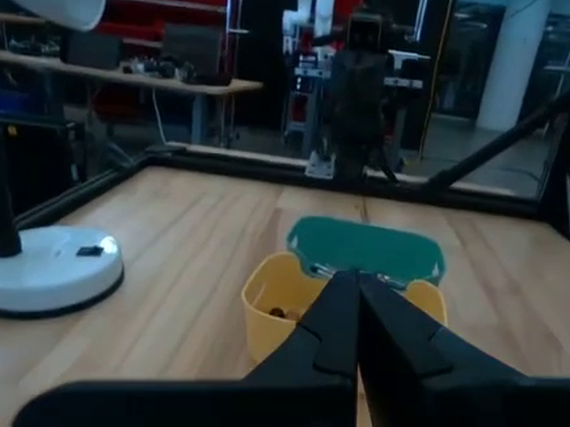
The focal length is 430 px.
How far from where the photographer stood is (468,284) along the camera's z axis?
1.599 feet

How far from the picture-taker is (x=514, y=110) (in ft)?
14.44

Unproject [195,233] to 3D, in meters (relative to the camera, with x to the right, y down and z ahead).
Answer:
(-0.111, 0.025, 0.542)

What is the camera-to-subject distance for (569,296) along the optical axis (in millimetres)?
484

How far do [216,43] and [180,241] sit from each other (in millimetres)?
2874

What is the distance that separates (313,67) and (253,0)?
3.33m

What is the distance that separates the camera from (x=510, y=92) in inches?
171.76

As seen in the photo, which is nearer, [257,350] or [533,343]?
[257,350]

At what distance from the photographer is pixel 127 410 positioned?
0.117 ft

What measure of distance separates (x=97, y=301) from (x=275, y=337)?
0.18 meters

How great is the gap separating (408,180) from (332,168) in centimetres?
15.1

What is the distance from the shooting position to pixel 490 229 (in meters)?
0.67

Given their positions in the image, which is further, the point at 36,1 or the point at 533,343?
the point at 533,343

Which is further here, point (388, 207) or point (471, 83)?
point (471, 83)

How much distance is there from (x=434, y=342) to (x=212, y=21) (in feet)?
12.96

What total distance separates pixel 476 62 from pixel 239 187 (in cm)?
452.3

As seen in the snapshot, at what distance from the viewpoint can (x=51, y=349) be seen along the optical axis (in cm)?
33.4

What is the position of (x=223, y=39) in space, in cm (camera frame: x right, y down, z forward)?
(-45.2, -128.8, 317.9)

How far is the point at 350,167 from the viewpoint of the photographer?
0.74m

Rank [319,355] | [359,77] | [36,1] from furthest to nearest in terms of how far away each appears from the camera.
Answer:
[359,77]
[36,1]
[319,355]

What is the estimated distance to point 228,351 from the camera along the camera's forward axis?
0.35 m

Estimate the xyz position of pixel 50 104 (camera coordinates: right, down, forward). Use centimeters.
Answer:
(-161.5, -75.7, 303.2)

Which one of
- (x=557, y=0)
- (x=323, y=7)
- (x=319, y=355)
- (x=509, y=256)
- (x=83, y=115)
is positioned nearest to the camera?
(x=319, y=355)
